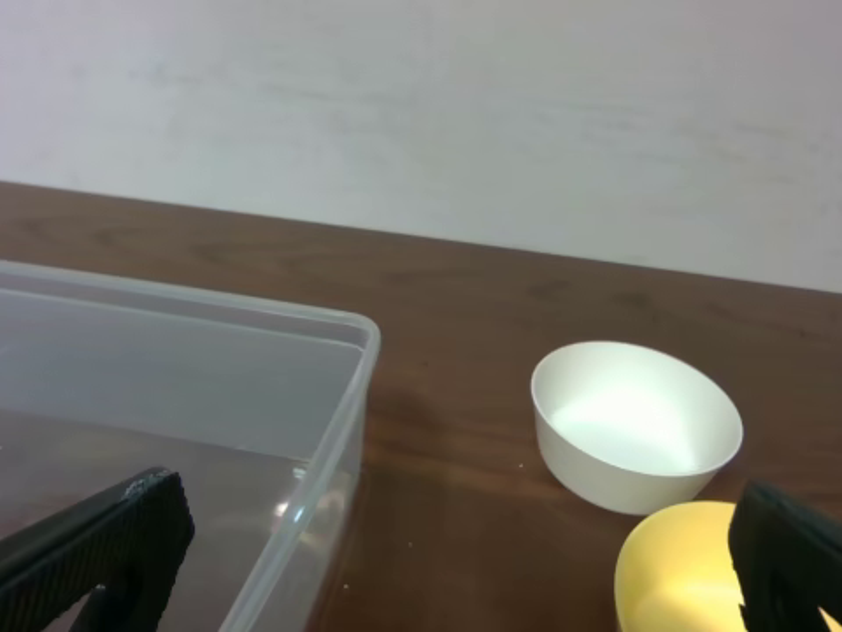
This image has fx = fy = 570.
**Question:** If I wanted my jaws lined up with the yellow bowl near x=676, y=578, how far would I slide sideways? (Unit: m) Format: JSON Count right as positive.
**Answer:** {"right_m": 0.108}

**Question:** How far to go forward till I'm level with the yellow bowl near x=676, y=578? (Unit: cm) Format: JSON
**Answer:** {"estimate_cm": 12.4}

